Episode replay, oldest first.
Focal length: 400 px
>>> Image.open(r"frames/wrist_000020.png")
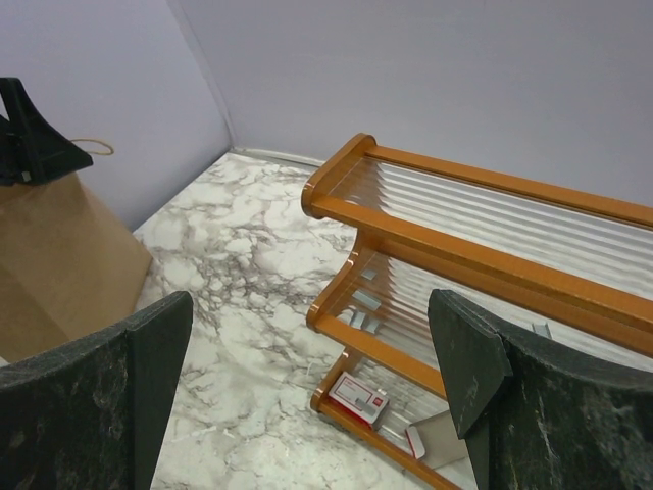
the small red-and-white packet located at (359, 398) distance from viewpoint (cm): 49.6
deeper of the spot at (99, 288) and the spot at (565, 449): spot at (99, 288)
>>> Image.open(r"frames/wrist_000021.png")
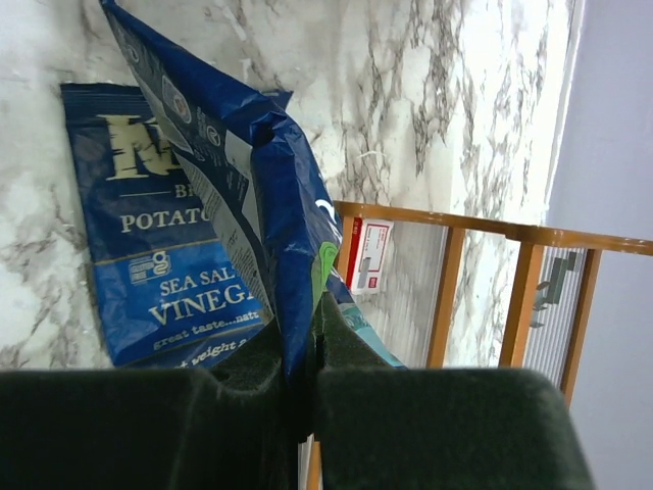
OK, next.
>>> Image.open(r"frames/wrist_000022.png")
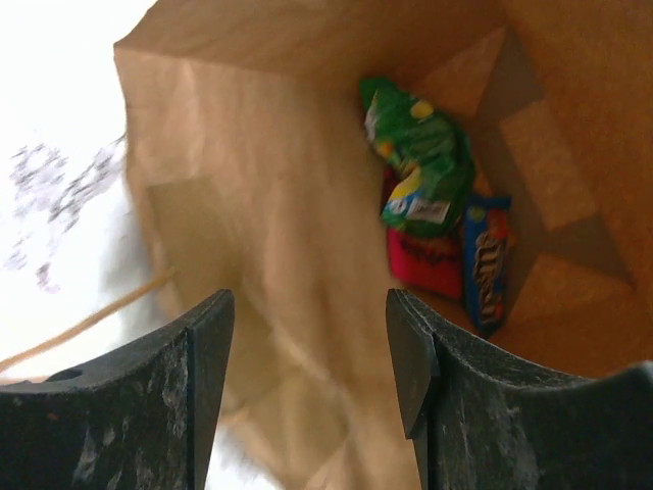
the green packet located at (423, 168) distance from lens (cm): 31.5
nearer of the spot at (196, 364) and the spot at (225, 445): spot at (196, 364)
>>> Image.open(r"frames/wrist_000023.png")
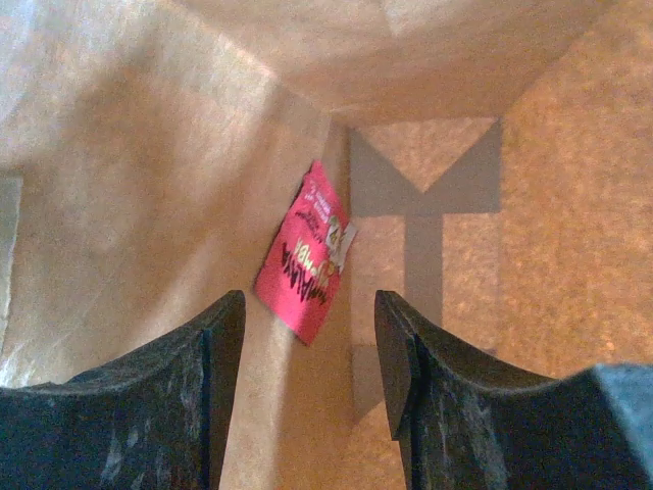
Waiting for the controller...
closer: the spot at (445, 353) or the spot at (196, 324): spot at (445, 353)
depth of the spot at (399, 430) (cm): 10.5
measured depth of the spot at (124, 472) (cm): 6.3
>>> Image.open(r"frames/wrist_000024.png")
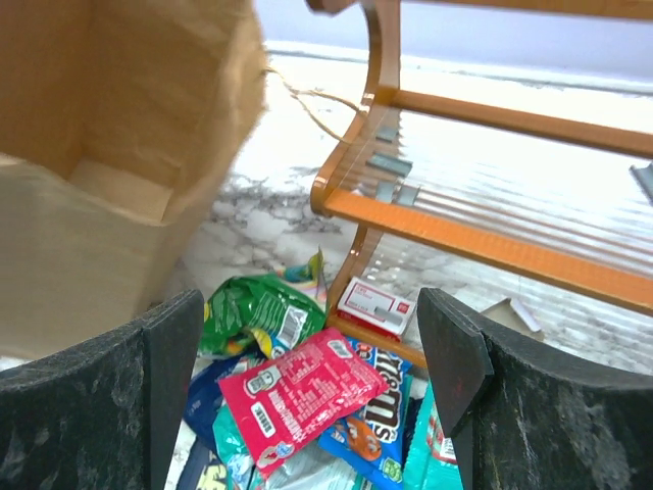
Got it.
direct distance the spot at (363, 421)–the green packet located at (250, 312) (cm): 12.2
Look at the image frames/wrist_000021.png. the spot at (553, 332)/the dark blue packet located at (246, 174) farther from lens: spot at (553, 332)
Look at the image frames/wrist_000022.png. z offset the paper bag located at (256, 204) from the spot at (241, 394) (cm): 4.3
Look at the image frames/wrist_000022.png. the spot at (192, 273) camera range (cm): 18.5
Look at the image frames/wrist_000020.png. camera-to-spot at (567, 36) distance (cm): 50.9
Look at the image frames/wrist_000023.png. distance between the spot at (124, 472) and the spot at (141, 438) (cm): 0.6
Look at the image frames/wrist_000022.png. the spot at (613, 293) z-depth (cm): 33.9
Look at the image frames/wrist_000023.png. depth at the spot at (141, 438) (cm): 6.3
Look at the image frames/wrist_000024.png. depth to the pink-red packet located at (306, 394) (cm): 28.9
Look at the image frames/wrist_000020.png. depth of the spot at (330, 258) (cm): 70.5
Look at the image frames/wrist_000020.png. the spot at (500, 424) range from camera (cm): 9.1
